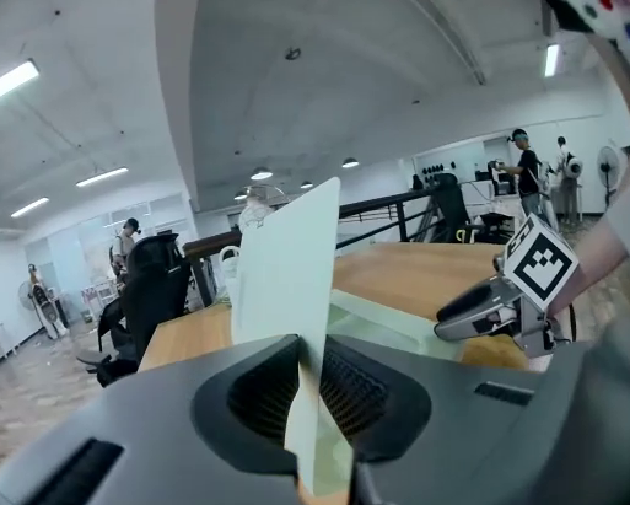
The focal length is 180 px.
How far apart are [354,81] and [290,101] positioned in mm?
1247

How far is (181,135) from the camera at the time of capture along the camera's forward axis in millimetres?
1475

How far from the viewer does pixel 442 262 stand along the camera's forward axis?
600 millimetres

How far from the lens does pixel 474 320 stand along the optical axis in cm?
18.1

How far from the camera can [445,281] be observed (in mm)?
472

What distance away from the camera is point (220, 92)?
7.025 ft

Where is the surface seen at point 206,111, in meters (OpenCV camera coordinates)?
(-1.858, -2.428, 2.411)

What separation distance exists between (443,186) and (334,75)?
2661 mm

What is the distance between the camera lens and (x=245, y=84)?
215.3 centimetres

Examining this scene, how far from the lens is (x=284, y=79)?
7.487 feet

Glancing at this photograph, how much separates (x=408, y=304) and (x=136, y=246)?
0.956m

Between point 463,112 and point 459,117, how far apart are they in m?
0.146

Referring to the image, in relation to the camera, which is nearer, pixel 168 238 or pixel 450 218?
pixel 168 238

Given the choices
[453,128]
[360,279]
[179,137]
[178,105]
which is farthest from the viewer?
[453,128]

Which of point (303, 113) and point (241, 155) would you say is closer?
point (303, 113)

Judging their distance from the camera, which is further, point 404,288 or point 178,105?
point 178,105

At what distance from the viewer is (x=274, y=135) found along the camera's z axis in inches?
152.74

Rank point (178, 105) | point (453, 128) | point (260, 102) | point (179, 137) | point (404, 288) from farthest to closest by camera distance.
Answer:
1. point (453, 128)
2. point (260, 102)
3. point (179, 137)
4. point (178, 105)
5. point (404, 288)

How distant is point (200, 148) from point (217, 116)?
1050 millimetres

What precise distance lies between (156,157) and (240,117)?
228.1 centimetres

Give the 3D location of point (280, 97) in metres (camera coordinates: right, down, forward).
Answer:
(-0.609, -2.801, 2.703)

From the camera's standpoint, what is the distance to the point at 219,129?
9.925 feet

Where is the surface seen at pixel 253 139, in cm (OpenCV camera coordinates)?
(-143.6, -265.3, 378.9)
